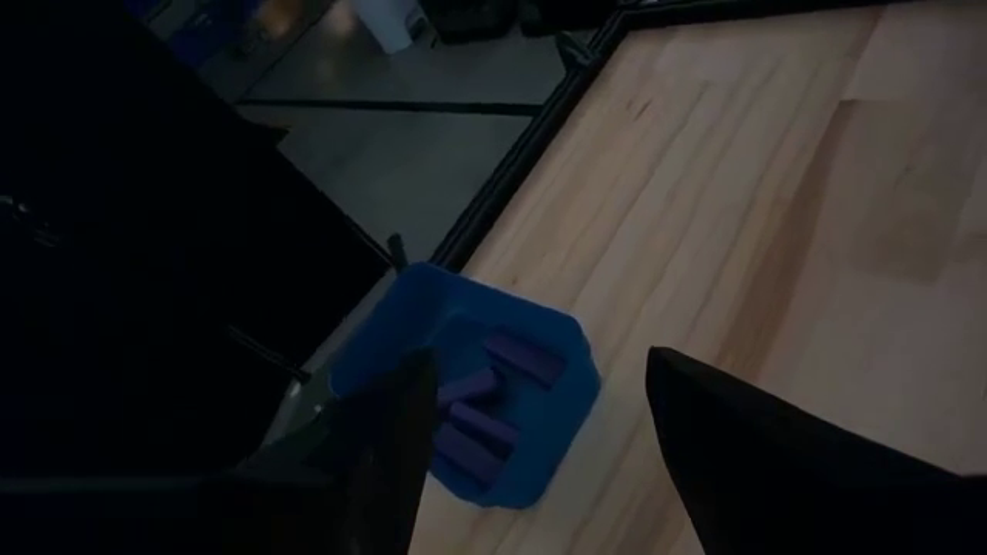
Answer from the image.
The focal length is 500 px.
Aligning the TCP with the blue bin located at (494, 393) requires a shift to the left.
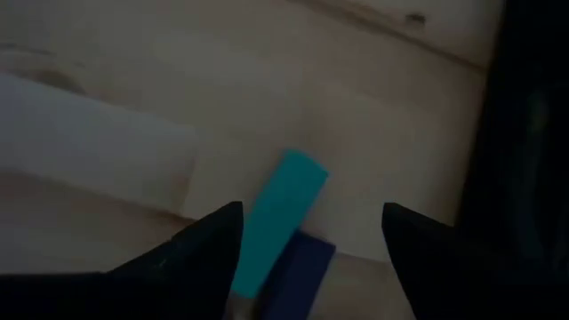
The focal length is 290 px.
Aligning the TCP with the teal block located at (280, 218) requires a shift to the left.
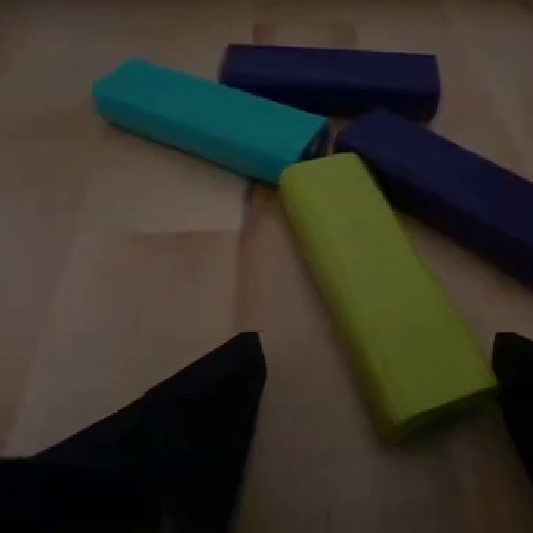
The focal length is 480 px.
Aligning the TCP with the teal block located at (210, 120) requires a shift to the left.
